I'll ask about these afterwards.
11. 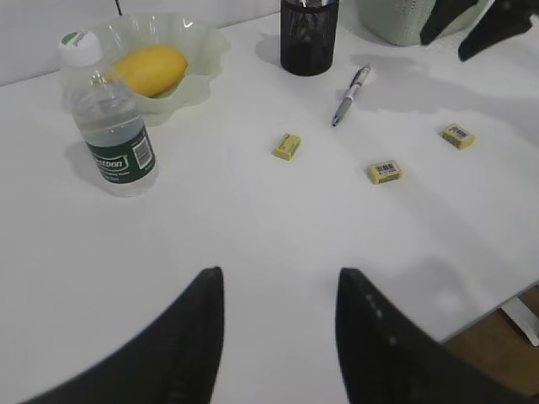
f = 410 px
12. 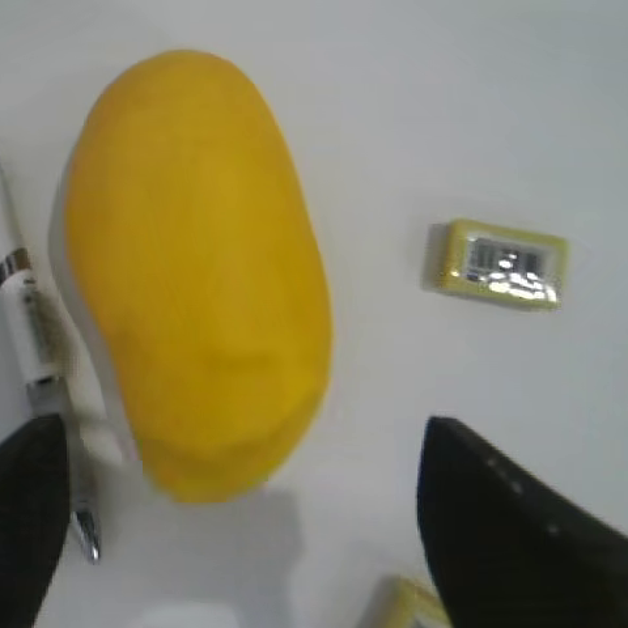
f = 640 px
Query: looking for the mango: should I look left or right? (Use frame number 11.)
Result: left
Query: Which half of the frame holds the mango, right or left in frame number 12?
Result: left
